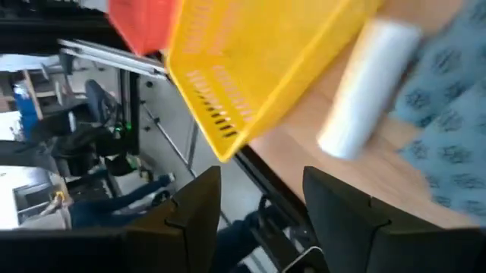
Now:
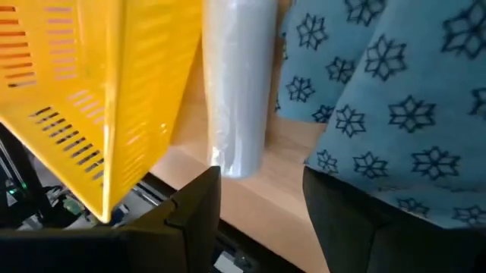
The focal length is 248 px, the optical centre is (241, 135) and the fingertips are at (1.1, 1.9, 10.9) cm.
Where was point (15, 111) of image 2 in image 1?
[178, 68]
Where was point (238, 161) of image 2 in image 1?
[345, 143]
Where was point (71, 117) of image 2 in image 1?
[211, 82]
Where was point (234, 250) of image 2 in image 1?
[298, 224]
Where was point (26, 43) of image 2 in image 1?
[206, 17]
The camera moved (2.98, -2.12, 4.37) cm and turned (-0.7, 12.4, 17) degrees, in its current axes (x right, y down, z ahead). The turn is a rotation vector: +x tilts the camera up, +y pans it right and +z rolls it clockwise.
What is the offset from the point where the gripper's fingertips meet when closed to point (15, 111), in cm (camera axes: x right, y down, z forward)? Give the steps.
In image 1: (178, 68)
Lens distortion: small
With the camera's turn undone = (178, 68) rotated by (0.7, -12.4, -17) degrees = (97, 90)
Shift in x = 97 - 15 = 82 px
Pixels from centre = 97 - 241 = -144 px
Depth = (focal length · move right - pixels from centre · move ahead) / shift = (248 · 2.98 - (-144) · 4.37) / 82 = (739.04 - (-629.28)) / 82 = 1368.32 / 82 = 16.7 cm
Right of the camera ≈ -15.5 cm
Down from the camera ≈ -1.6 cm
From the fingertips = (right, down, depth) - fingertips = (-15.5, -1.6, 16.7) - (1.1, 1.9, 10.9) = (-16.6, -3.5, 5.8) cm
Between the fingers? no
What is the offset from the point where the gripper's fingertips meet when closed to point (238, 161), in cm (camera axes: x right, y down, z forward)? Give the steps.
In image 1: (345, 143)
Lens distortion: small
With the camera's turn undone = (345, 143) rotated by (0.7, -12.4, -17) degrees = (285, 118)
Shift in x = 285 - 238 = 47 px
Pixels from centre = 285 - 241 = 44 px
Depth = (focal length · move right - pixels from centre · move ahead) / shift = (248 · 2.98 - 44 · 4.37) / 47 = (739.04 - 192.28) / 47 = 546.76 / 47 = 11.6 cm
Right of the camera = (x - centre x) · depth / focal length = (238 - 241) · 11.6 / 248 = -0.1 cm
Down from the camera = (y - centre y) · depth / focal length = (161 - 135) · 11.6 / 248 = 1.2 cm
From the fingertips = (right, down, depth) - fingertips = (-0.1, 1.2, 11.6) - (1.1, 1.9, 10.9) = (-1.2, -0.7, 0.7) cm
Between the fingers? maybe
